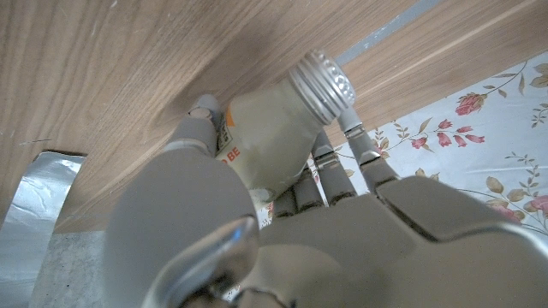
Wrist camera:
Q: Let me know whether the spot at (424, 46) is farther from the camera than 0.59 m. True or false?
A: false
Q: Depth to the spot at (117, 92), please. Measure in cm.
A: 20.7 cm
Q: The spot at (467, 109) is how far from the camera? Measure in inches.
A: 14.5 in
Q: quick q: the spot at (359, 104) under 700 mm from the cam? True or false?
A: true
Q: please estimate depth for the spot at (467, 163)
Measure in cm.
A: 34.8 cm
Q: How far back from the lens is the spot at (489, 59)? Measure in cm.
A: 30.7 cm
